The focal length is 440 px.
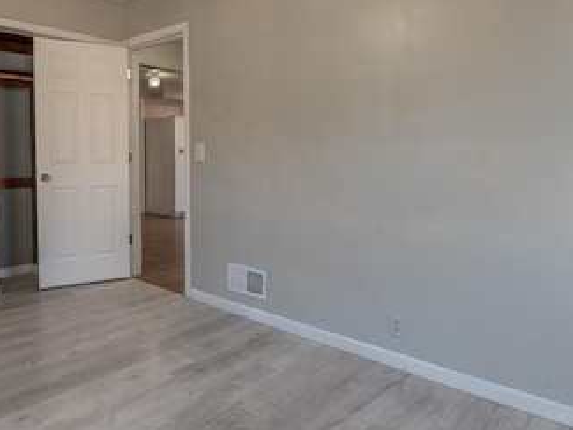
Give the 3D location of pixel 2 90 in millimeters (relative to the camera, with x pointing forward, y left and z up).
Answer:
(3762, 2727, 1190)

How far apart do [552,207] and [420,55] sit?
96 cm

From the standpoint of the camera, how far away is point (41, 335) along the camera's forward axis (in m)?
2.78

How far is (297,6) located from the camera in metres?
2.82

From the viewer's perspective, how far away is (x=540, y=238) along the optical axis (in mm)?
2268

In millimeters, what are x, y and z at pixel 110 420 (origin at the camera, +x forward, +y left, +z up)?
(1998, 815, -922)

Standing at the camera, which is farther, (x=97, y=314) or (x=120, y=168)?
(x=120, y=168)

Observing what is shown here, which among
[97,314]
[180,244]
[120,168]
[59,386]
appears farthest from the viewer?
[180,244]

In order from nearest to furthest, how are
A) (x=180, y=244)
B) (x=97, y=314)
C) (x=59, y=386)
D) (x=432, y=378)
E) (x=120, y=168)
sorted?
(x=59, y=386) → (x=432, y=378) → (x=97, y=314) → (x=120, y=168) → (x=180, y=244)

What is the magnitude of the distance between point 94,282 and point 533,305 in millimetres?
3311

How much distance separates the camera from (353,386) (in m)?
2.49

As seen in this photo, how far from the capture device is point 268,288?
3210 millimetres

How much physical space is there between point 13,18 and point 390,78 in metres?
2.98

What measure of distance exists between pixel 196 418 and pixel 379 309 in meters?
1.22

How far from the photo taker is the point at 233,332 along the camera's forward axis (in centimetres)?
309

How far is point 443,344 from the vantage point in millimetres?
2573

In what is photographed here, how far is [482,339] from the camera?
97.2 inches

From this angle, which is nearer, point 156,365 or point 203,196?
point 156,365

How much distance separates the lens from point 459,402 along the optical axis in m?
2.43

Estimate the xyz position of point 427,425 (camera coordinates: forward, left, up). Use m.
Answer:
(2.21, -0.59, -0.92)

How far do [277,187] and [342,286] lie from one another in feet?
2.53

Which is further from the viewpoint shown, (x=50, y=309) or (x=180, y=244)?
(x=180, y=244)

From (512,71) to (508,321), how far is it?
1.19m
